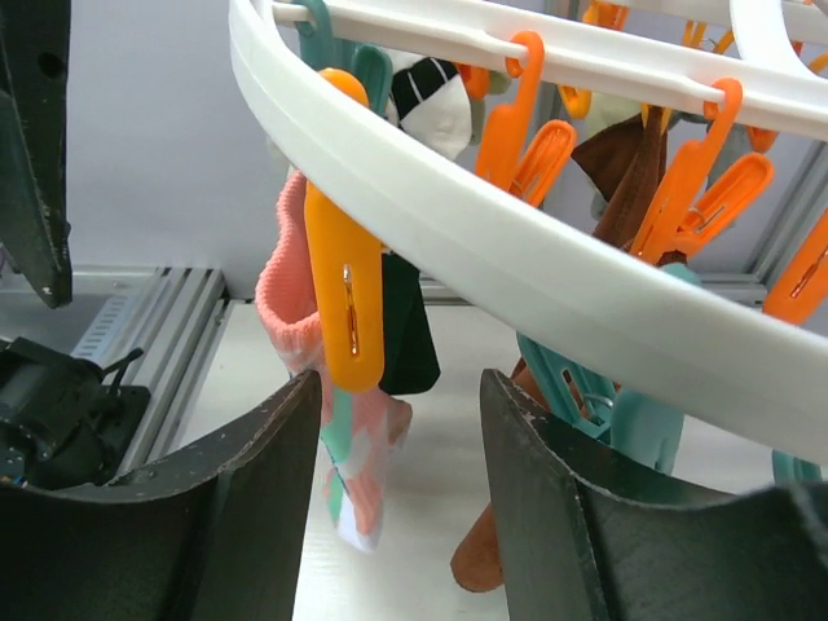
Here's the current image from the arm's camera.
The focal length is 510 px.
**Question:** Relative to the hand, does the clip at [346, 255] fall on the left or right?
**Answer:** left

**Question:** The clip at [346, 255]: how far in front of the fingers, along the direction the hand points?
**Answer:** approximately 1.2 cm

